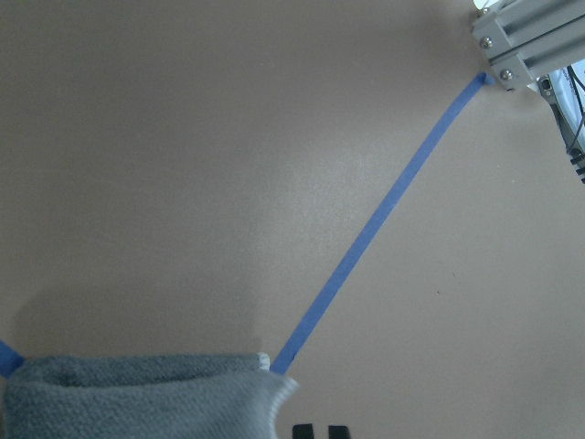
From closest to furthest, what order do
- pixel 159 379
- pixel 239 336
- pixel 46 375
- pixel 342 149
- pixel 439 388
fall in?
pixel 46 375 < pixel 159 379 < pixel 239 336 < pixel 342 149 < pixel 439 388

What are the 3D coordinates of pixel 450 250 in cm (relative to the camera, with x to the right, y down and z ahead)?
(11.8, 2.2, 31.8)

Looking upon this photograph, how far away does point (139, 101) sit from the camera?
0.714ft

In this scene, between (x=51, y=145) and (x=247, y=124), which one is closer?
(x=51, y=145)

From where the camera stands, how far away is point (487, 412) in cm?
32.0

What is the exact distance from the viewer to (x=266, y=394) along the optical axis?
0.215 metres

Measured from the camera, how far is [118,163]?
21.0 cm

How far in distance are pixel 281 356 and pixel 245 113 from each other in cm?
14.1

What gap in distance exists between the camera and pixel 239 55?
0.815 ft

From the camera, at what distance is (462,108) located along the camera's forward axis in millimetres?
339

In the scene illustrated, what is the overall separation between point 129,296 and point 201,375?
53mm

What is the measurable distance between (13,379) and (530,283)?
370 millimetres

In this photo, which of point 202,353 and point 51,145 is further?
point 202,353

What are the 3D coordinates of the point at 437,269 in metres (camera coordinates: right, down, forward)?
(0.106, 0.035, 0.309)

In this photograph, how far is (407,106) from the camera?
311 millimetres

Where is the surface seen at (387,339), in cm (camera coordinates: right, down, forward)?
(6.2, 7.8, 28.0)

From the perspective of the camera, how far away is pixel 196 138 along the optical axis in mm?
231

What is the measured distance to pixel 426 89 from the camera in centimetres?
32.2

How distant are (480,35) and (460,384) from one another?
10.77 inches

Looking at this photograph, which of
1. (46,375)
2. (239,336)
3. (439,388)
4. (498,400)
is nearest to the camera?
(46,375)

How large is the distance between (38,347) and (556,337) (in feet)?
1.290

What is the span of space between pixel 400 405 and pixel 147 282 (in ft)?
0.603
